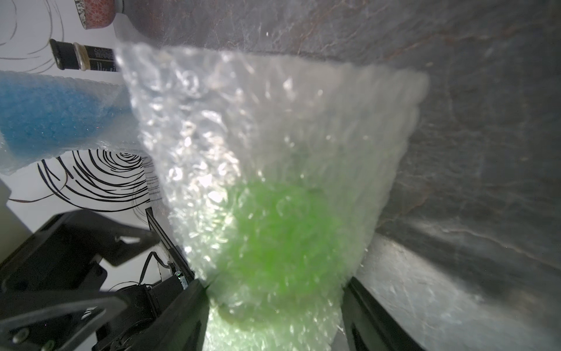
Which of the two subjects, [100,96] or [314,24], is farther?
[100,96]

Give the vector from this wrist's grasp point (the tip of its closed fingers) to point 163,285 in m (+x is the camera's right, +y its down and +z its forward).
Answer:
(-0.227, 0.159, 0.304)

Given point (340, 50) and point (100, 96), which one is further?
point (100, 96)

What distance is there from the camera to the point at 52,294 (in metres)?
0.143

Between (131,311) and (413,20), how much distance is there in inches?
19.70

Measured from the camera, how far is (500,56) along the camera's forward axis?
0.221 ft

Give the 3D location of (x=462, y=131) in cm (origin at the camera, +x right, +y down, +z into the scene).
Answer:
(7.5, -1.6, 7.8)

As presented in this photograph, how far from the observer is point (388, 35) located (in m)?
0.088

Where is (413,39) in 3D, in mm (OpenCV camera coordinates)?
(58, -53, 82)

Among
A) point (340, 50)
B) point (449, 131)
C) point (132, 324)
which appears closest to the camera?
point (449, 131)

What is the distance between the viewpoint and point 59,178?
1.574ft

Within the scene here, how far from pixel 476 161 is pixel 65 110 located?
369 mm

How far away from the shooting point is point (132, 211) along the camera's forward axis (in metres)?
0.613

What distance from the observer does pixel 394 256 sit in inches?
4.28

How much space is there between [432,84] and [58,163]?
0.705 metres

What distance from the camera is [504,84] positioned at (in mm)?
68

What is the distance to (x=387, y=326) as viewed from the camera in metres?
0.065

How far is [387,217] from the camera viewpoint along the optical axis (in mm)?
107

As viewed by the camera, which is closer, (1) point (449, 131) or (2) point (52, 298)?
(1) point (449, 131)

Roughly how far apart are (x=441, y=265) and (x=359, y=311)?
0.157 ft

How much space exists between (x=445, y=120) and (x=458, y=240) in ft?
0.164

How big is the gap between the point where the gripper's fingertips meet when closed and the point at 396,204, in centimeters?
7.3

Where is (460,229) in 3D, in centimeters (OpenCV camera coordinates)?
(8.2, 2.2, 8.6)

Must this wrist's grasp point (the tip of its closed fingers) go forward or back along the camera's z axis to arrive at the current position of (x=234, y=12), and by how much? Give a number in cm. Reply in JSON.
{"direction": "forward", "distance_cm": 5.6}

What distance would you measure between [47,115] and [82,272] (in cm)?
17.1

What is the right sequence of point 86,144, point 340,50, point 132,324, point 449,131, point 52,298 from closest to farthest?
1. point 449,131
2. point 340,50
3. point 52,298
4. point 86,144
5. point 132,324

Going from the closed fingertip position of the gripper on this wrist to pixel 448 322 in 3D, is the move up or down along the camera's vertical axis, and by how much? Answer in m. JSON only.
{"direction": "down", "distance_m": 0.018}
